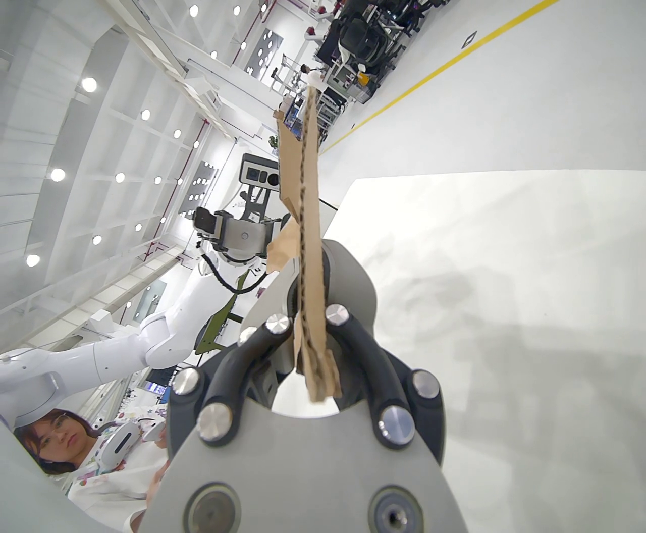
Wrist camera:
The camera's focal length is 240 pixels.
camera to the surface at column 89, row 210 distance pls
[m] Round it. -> Estimated at 4.23 m.
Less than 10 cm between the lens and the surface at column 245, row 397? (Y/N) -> Y
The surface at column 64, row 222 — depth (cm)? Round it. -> Maybe 384 cm.
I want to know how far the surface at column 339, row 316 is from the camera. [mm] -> Roughly 84 mm from the viewpoint.
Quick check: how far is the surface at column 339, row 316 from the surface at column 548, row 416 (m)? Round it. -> About 0.16 m.
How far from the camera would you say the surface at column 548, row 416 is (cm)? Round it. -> About 13 cm from the camera.
